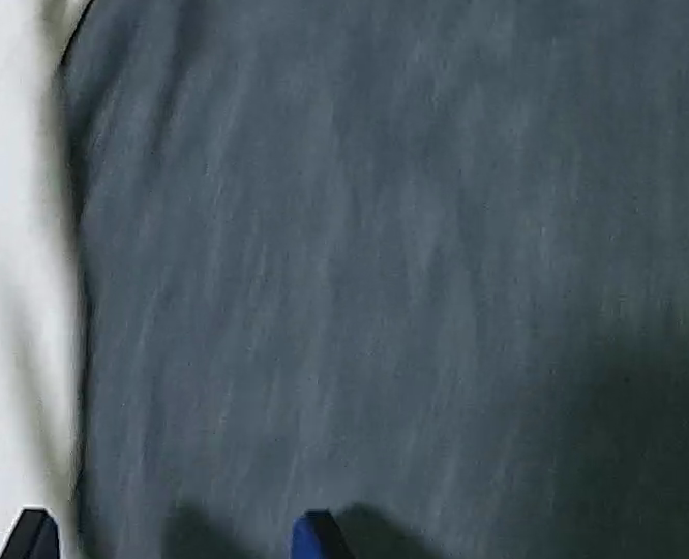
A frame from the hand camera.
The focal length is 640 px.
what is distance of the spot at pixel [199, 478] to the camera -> 142 millimetres
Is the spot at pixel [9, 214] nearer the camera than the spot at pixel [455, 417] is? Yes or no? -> no
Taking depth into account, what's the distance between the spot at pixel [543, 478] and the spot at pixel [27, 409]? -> 132 millimetres
